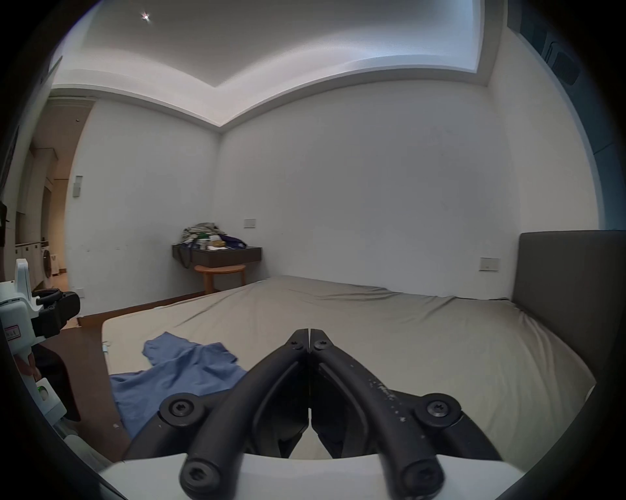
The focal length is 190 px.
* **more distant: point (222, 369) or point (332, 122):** Point (332, 122)
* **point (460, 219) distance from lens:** 1.02 meters
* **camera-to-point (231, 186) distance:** 2.03 meters
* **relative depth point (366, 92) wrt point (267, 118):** -0.51 meters
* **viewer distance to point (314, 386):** 0.08 meters
